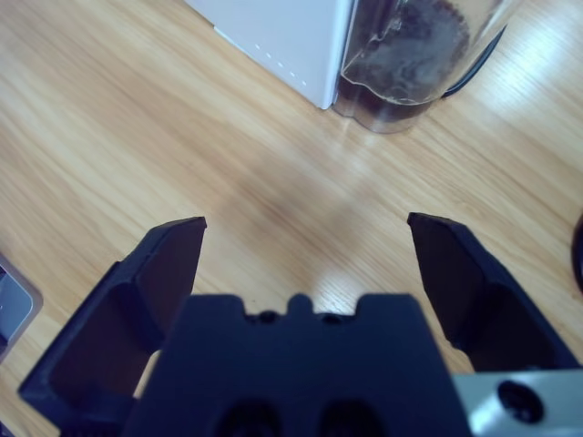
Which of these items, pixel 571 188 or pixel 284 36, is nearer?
pixel 284 36

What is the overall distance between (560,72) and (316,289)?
29.1 cm

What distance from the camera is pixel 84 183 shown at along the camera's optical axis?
0.226 meters

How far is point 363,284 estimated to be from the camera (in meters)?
0.220

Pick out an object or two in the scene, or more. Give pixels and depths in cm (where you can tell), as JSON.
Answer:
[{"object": "coffee", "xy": [383, 108], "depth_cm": 19.5}, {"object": "clear tank", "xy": [419, 46]}]

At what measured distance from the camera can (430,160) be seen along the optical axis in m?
0.227

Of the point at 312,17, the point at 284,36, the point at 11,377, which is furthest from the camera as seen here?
the point at 11,377

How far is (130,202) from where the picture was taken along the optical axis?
22.5 cm

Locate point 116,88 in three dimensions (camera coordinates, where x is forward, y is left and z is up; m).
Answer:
(0.233, 0.159, 0.125)

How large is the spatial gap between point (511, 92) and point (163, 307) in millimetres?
306

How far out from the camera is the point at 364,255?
0.222m

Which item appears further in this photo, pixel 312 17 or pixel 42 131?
pixel 42 131

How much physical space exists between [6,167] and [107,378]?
280 mm

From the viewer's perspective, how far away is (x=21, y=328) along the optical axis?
0.695 ft

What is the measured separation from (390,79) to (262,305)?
0.183m

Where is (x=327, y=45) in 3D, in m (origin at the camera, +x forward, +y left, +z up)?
(0.158, -0.017, 0.109)

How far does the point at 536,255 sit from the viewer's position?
22.1cm

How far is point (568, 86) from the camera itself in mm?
230
